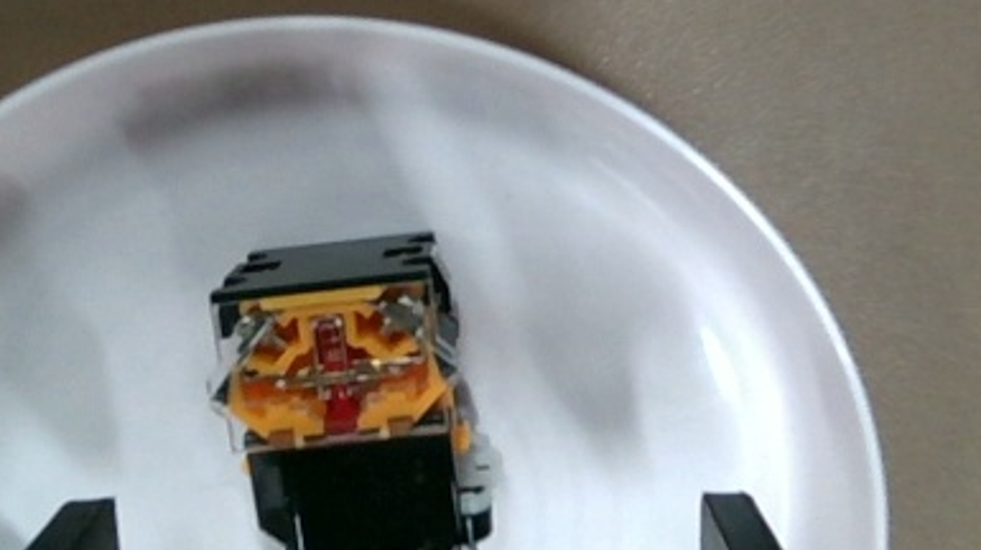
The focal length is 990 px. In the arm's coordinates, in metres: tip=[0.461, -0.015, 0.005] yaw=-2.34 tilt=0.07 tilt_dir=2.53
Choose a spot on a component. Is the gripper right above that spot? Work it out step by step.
Component: at (342, 393)
Where the gripper would land: (410, 512)
Error right in the image ≈ -0.008 m
Error up in the image ≈ 0.030 m
Image right, in the arm's axes = (cos(yaw), sin(yaw)) = (cos(-2.34), sin(-2.34)) = (-0.696, -0.718)
Image up, in the arm's axes = (-sin(yaw), cos(yaw)) = (0.718, -0.696)
Move = error right · image right + error up · image up = -0.008 · (-0.696, -0.718) + 0.030 · (0.718, -0.696) = (0.027, -0.015) m
Target = tip + move = (0.461, -0.015) + (0.027, -0.015) = (0.488, -0.030) m
Distance to move = √(0.027² + (-0.015)²) = 0.031 m
Lined up (within 0.02 m)? 0.031 ≥ 0.02, so no
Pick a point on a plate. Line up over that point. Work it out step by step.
Plate: at (1, 355)
Where the gripper would land: (410, 512)
Error right in the image ≈ -0.067 m
Error up in the image ≈ 0.027 m
Image right, in the arm's axes = (cos(yaw), sin(yaw)) = (cos(-2.34), sin(-2.34)) = (-0.696, -0.718)
Image up, in the arm's axes = (-sin(yaw), cos(yaw)) = (0.718, -0.696)
Move = error right · image right + error up · image up = -0.067 · (-0.696, -0.718) + 0.027 · (0.718, -0.696) = (0.066, 0.029) m
Target = tip + move = (0.461, -0.015) + (0.066, 0.029) = (0.527, 0.014) m
Distance to move = √(0.066² + 0.029²) = 0.072 m
Lined up before the move (within 0.02 m)? 0.072 ≥ 0.02, so no
